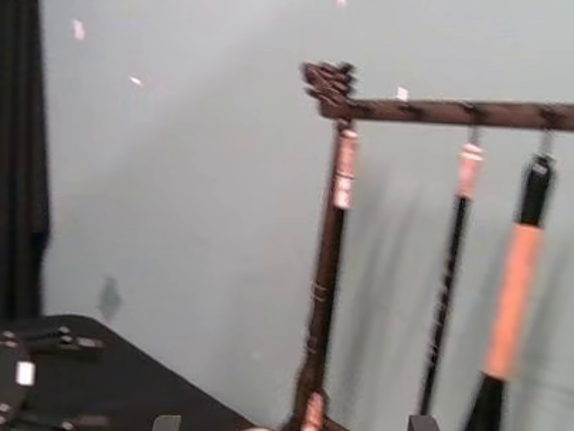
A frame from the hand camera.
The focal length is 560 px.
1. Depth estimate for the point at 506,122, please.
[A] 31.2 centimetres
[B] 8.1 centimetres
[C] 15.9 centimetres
[A]
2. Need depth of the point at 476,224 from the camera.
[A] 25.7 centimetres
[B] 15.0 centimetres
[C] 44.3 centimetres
[C]
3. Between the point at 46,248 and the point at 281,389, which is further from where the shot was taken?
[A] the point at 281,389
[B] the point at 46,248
[B]
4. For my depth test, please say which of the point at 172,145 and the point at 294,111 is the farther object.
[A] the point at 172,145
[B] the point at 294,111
[A]
